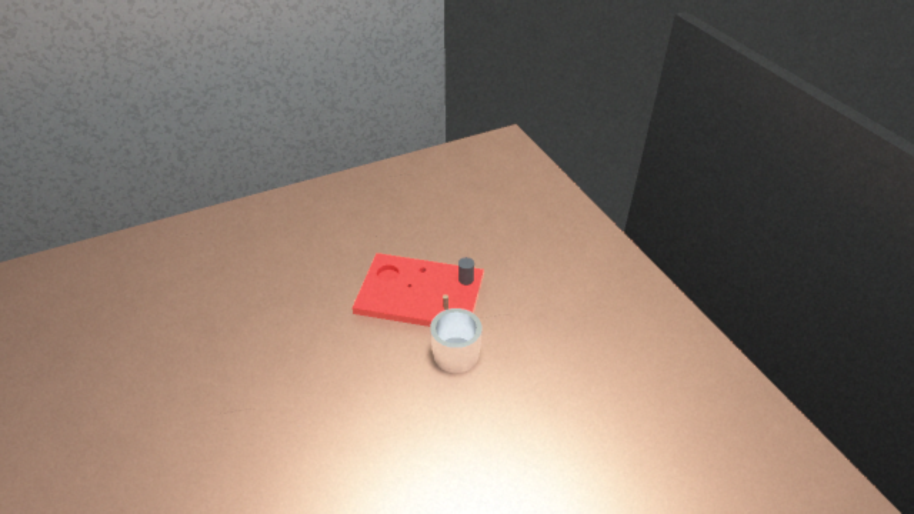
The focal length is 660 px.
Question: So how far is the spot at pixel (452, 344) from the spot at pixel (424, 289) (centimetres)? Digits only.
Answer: 10.7

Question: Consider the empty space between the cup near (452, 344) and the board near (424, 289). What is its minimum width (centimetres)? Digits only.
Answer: 0.6

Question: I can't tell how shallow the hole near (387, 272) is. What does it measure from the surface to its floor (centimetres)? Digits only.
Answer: 0.8

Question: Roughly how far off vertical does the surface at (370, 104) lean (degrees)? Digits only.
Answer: 0

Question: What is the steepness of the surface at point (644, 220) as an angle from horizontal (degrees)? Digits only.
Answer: 90

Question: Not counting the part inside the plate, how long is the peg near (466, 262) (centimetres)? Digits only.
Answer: 2.5

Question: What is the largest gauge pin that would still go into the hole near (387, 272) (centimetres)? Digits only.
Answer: 2.4

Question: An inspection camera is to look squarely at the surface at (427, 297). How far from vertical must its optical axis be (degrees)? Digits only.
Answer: 0

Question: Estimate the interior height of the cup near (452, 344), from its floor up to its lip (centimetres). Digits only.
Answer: 3.5

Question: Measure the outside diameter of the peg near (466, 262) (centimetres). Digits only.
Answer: 1.7

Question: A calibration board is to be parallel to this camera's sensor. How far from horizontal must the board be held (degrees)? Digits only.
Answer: 46

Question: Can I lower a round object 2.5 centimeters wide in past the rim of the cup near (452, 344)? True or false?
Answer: True.

